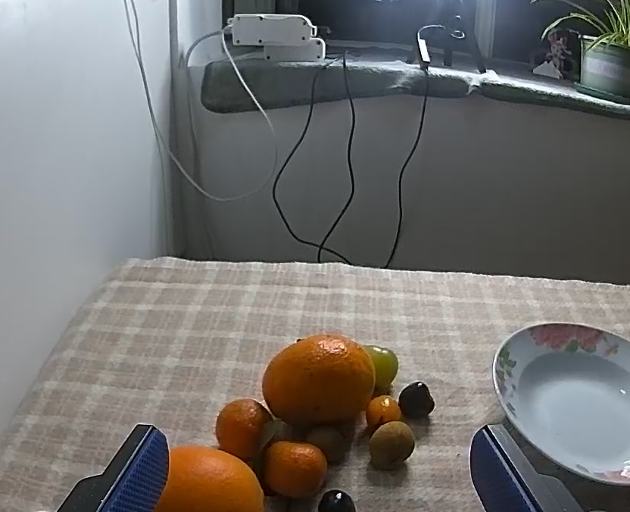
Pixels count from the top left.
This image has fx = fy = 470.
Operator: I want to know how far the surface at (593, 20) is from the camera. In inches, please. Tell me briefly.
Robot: In camera coordinates, the surface at (593, 20) has a depth of 27 in.
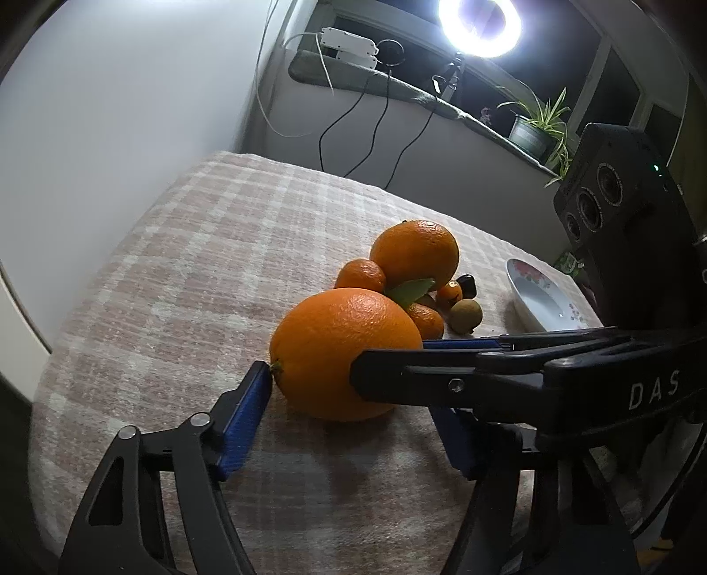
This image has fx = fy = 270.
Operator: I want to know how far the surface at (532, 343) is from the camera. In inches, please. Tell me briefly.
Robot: In camera coordinates, the surface at (532, 343) has a depth of 4 in.
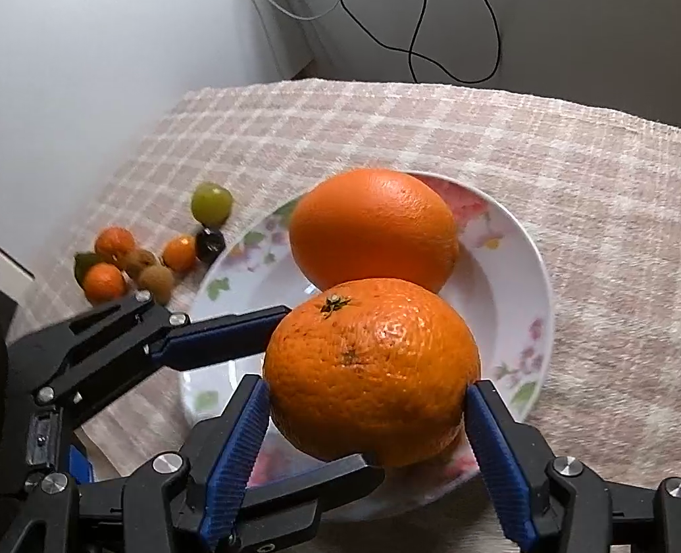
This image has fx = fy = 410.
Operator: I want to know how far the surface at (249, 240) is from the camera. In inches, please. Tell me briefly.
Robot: In camera coordinates, the surface at (249, 240) has a depth of 9 in.
